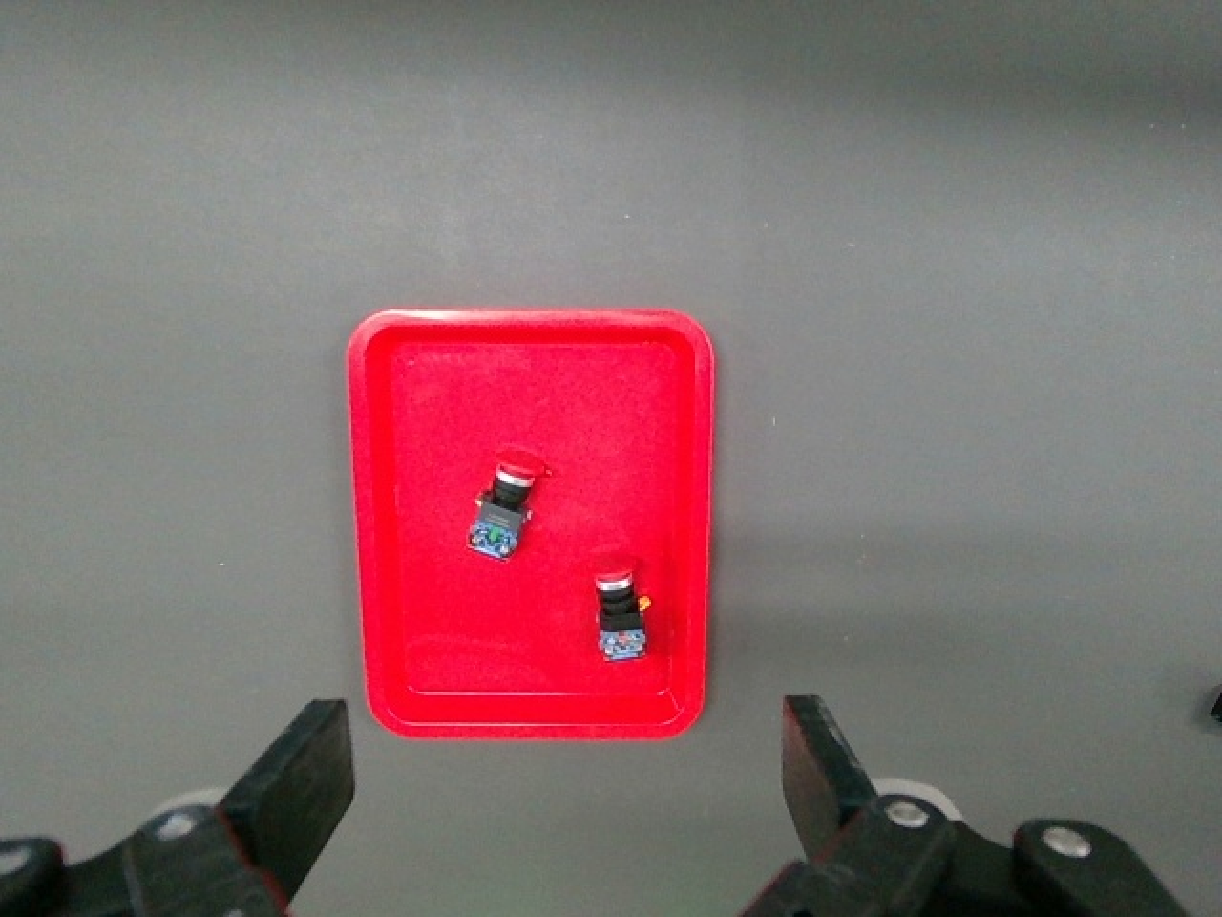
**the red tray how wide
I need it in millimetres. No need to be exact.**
269 millimeters

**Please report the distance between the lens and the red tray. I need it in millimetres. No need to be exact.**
598 millimeters

